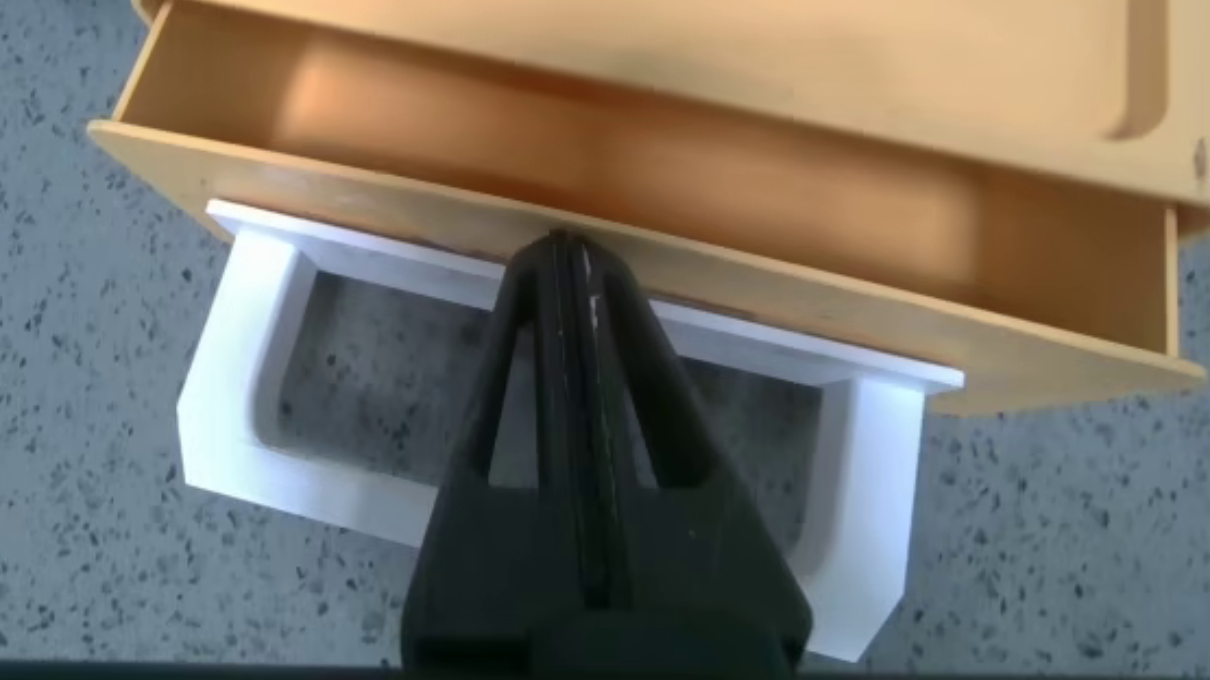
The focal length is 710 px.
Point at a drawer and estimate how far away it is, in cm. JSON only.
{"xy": [977, 266], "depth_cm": 14.4}
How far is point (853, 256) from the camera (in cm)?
14.6
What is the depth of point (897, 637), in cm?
16.8
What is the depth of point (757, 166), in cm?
14.6
